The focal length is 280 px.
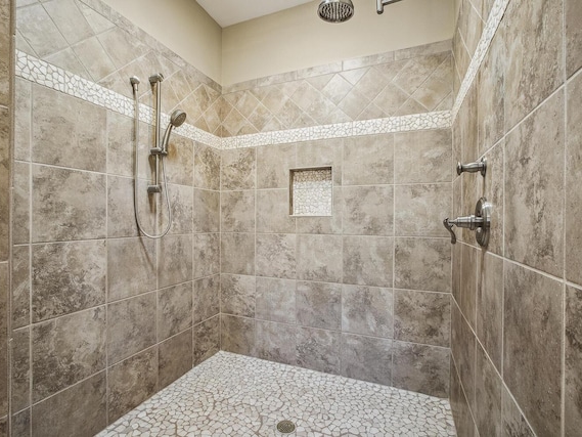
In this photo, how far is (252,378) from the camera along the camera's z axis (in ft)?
6.19

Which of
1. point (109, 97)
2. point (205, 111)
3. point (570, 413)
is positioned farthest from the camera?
point (205, 111)

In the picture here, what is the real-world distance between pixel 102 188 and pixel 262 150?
1.11m

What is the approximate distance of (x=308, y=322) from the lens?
2.01 meters

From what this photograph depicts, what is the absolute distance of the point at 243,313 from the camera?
219 centimetres

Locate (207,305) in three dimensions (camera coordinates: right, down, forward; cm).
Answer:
(-64, 66, 212)

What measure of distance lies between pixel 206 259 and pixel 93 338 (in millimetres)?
877

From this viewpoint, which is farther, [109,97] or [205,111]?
[205,111]

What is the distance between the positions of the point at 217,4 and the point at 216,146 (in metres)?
1.01

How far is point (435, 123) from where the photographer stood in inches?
68.5

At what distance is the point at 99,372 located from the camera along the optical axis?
1.36m

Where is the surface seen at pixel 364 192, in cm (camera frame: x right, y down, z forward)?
(48, -17, 187)

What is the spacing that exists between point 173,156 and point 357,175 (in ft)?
3.96

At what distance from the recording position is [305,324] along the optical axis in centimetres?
202

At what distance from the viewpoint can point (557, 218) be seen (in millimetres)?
542

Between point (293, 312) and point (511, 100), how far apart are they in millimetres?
1719

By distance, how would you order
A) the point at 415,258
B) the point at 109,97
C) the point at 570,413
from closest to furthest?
the point at 570,413, the point at 109,97, the point at 415,258

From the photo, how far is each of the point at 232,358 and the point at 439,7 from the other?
108 inches

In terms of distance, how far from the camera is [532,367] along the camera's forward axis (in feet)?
2.06

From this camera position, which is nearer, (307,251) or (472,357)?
(472,357)

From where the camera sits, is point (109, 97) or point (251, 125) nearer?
point (109, 97)

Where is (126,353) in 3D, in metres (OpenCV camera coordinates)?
(-0.90, 0.74, 1.50)

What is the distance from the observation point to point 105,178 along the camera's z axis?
4.55ft
